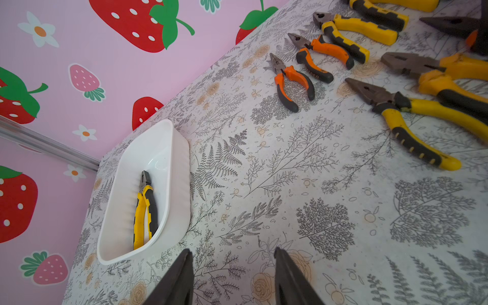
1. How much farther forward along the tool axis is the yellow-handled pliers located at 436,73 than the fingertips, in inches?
Looks like 5.7in.
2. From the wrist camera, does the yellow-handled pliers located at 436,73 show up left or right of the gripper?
Hmm, right.
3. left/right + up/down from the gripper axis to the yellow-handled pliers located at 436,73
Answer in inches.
Aligning the claw with the yellow-handled pliers located at 436,73 in the gripper's own frame takes 8.6in to the right and 3.2in up.
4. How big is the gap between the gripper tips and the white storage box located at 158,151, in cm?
That's about 37.3cm.
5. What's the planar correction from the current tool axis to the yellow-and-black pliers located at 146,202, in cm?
Move the gripper 18.1cm to the left and 13.8cm down.
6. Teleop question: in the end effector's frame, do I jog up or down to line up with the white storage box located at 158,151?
In the gripper frame, the vertical direction toward the white storage box located at 158,151 is down.
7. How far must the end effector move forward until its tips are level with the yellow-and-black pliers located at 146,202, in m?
Roughly 0.202m.
